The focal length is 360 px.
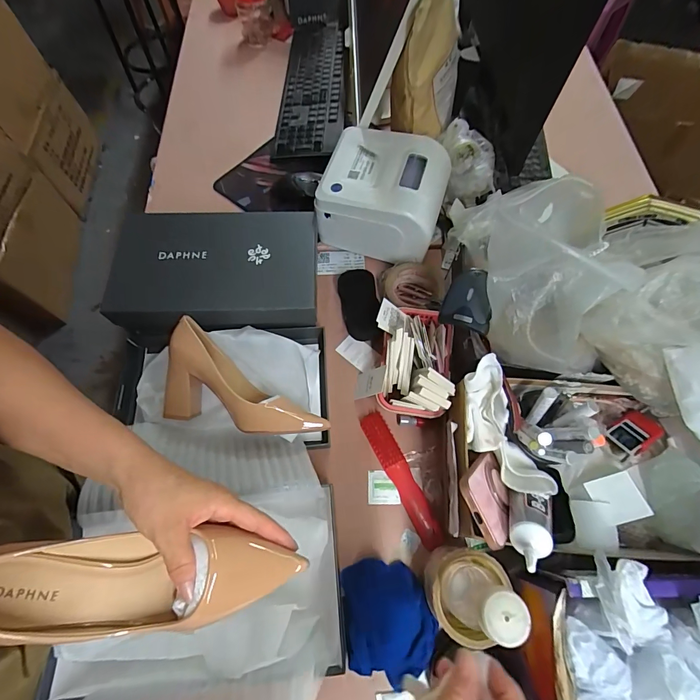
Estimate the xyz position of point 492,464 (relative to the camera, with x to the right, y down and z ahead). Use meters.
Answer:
(0.172, 0.138, 0.438)

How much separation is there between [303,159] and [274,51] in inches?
17.31

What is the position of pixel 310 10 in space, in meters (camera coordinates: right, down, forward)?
(-0.105, -0.903, 0.965)

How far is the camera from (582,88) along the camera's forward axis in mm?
621

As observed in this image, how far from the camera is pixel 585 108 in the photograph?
65.1 cm

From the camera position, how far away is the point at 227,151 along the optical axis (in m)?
1.335

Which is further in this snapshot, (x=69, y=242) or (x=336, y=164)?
(x=69, y=242)

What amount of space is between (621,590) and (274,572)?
0.294 meters

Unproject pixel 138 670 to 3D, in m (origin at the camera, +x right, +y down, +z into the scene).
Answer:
(-0.223, 0.338, 0.383)

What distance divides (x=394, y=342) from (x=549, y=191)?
0.811ft

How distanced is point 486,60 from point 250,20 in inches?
21.26

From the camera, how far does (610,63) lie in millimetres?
1361

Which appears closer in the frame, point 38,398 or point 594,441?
point 38,398

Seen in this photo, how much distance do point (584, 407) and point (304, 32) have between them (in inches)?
41.19

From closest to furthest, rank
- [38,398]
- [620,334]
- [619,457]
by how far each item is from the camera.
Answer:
[38,398], [620,334], [619,457]

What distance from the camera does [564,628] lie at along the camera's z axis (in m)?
0.324

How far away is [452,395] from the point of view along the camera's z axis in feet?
1.544

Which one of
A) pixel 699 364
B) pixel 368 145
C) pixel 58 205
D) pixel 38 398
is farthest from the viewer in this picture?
pixel 58 205

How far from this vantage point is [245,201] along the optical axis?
2.331ft

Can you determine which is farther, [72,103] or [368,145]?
[72,103]

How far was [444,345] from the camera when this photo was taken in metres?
0.536

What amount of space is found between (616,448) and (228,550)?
1.573ft

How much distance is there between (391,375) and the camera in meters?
0.516
